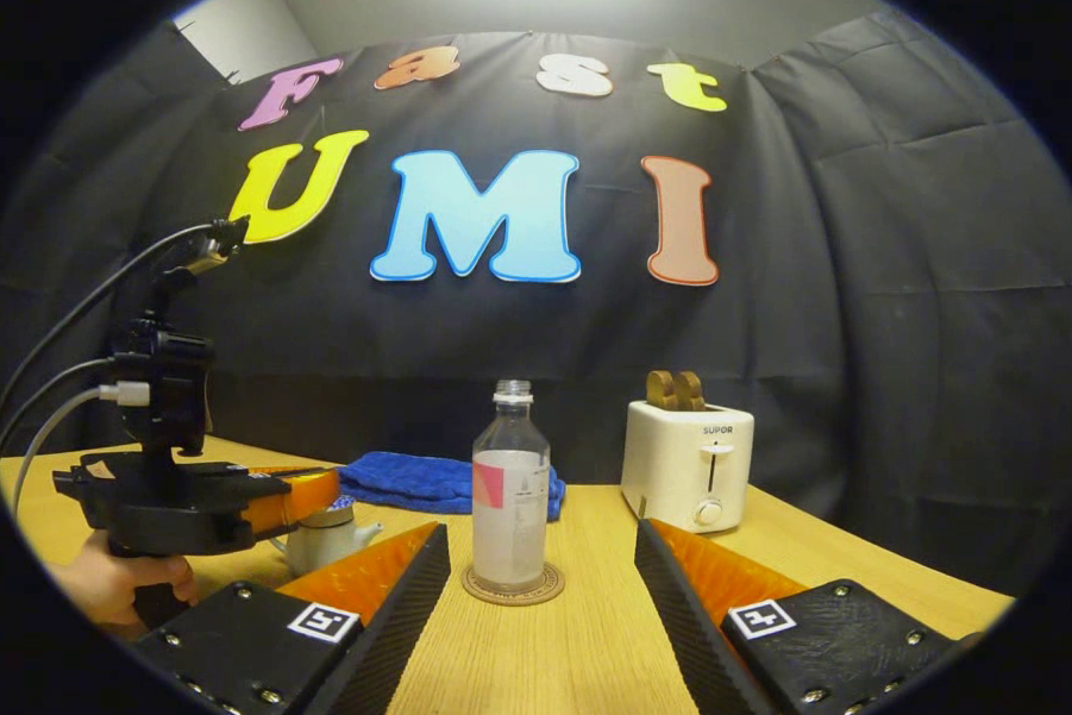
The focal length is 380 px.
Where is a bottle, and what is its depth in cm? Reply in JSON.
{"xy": [508, 446], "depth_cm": 25.3}
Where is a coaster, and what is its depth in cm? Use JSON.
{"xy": [551, 583], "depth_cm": 26.6}
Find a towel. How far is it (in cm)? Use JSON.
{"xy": [408, 482], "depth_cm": 45.5}
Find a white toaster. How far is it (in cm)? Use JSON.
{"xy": [683, 446], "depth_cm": 35.7}
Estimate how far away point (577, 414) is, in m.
0.589
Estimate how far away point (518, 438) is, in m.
0.258
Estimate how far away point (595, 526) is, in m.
0.410
